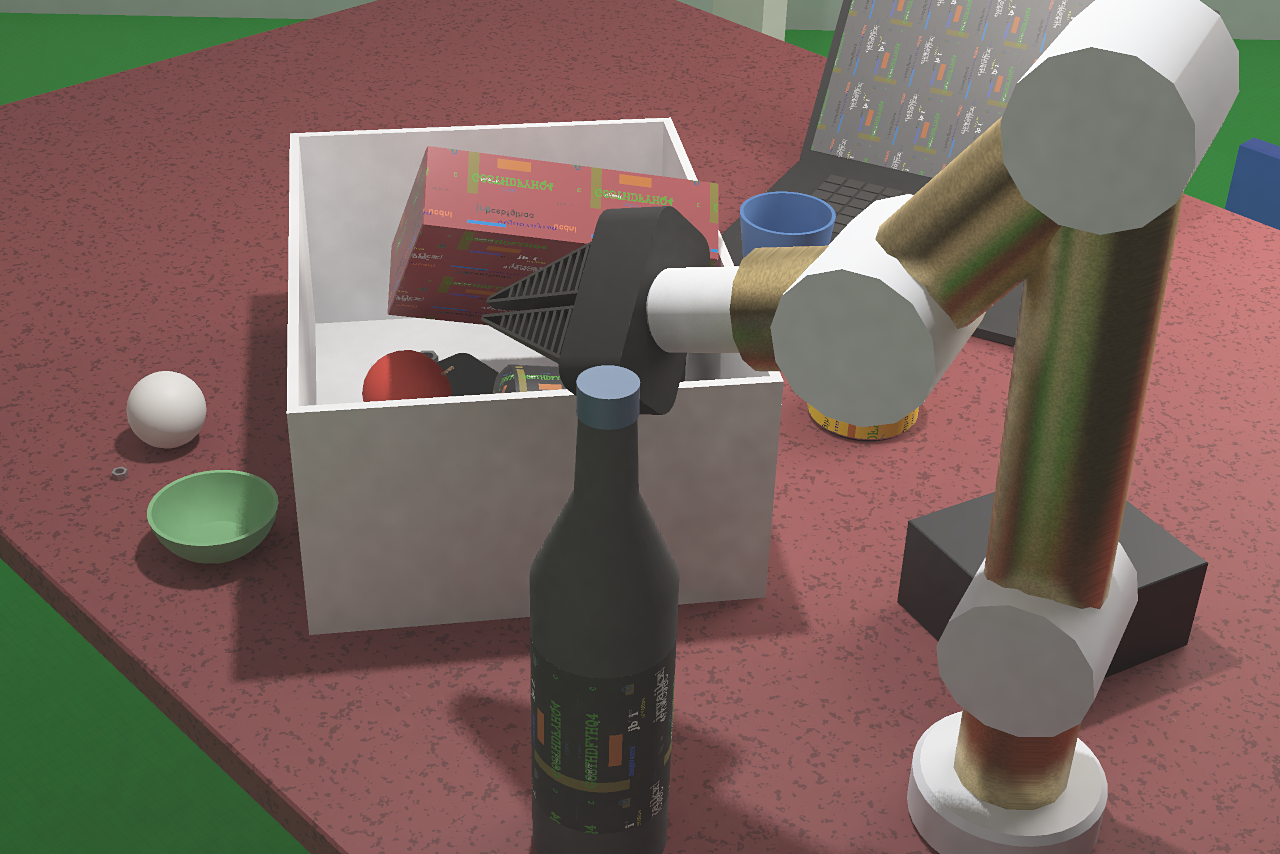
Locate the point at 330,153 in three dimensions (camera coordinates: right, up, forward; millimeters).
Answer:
(-241, 213, 1369)

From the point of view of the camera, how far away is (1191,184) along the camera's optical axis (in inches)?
146.59

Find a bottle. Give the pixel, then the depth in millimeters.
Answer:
(603, 644), 865 millimeters

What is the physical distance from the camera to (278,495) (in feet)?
4.110

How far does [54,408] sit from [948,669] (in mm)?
752

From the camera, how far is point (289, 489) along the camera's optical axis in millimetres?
1259

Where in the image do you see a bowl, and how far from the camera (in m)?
(213, 515), 1.220 m

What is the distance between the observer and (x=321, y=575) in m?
1.103

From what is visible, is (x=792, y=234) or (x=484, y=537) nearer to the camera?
(x=484, y=537)

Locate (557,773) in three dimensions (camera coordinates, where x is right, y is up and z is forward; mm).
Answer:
(-43, -182, 923)

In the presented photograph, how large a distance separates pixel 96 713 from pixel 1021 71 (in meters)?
1.437

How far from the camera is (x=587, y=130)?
4.569ft

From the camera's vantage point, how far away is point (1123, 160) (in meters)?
0.740

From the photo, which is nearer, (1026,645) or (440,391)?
(1026,645)

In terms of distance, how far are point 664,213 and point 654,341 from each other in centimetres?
6.9

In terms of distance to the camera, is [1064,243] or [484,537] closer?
[1064,243]

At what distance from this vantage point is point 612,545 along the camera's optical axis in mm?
850

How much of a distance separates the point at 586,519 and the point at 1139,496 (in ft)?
1.903

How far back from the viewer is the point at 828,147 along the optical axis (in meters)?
1.711
